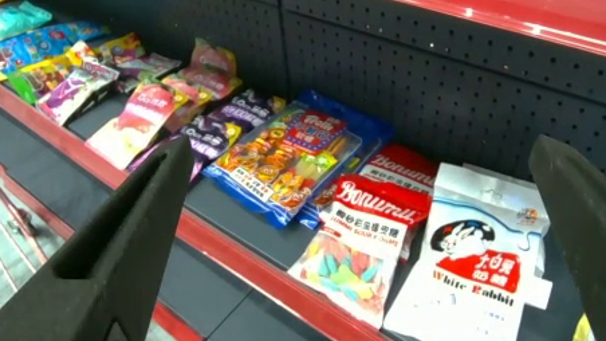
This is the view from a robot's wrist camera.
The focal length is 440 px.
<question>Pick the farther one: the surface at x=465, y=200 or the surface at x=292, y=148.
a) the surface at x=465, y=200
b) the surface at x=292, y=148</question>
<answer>b) the surface at x=292, y=148</answer>
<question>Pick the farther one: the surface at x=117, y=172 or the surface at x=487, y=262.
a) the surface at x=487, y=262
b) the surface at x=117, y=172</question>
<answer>b) the surface at x=117, y=172</answer>
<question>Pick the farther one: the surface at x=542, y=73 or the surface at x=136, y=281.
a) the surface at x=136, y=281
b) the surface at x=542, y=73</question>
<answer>b) the surface at x=542, y=73</answer>
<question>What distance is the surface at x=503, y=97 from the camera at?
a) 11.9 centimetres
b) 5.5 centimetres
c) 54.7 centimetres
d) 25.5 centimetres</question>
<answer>c) 54.7 centimetres</answer>
